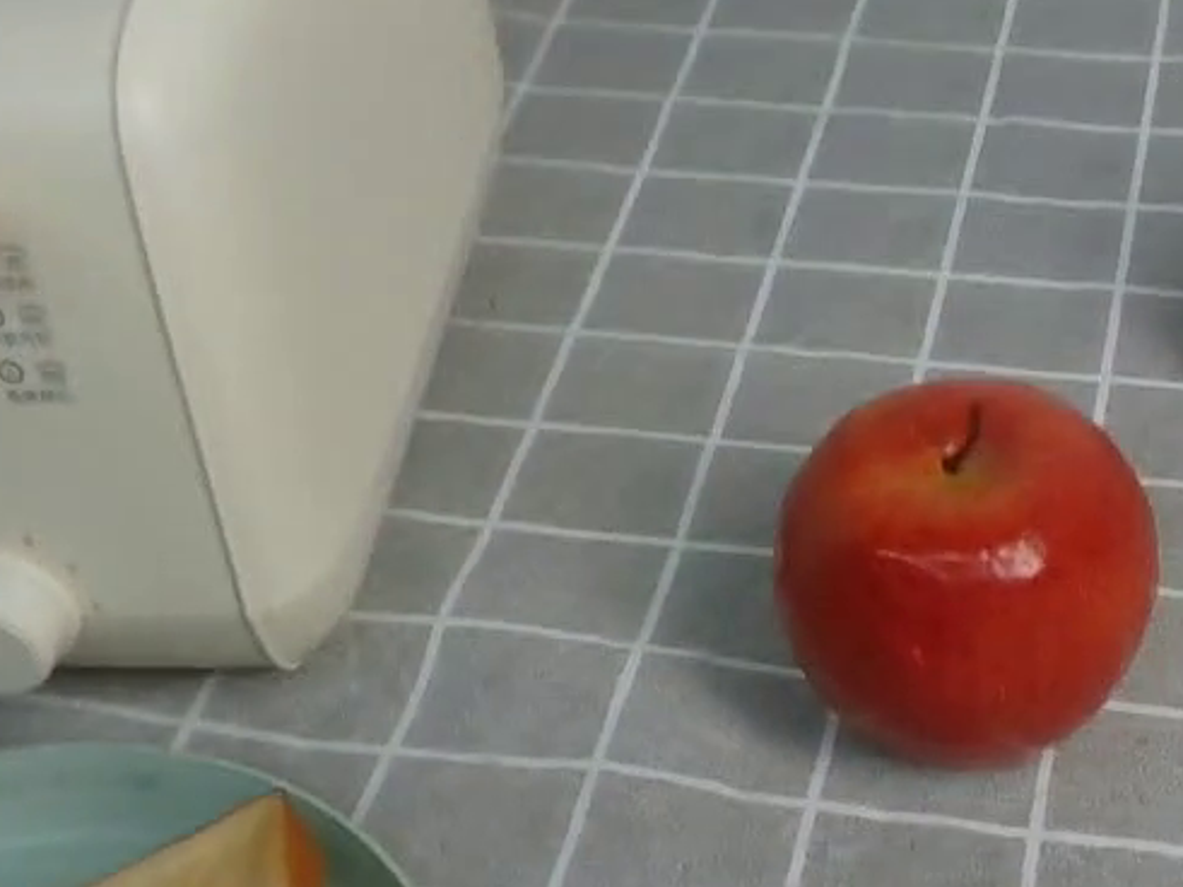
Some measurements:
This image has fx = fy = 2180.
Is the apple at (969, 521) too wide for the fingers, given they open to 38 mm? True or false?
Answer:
True
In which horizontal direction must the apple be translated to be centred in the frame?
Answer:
Left
